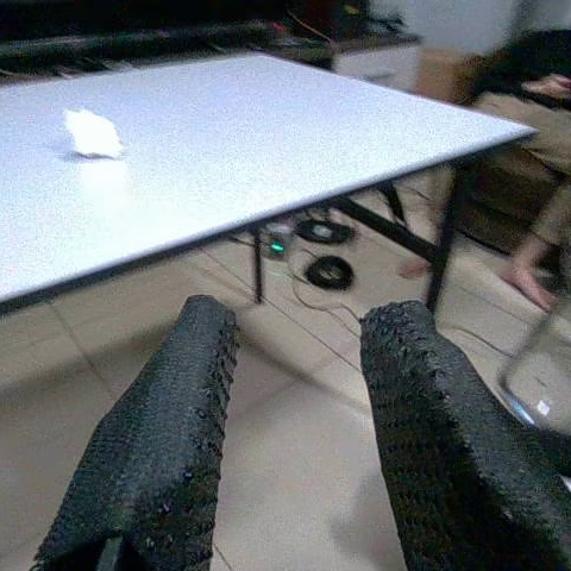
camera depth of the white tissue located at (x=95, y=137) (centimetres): 56.8
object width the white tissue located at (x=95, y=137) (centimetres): 5.2
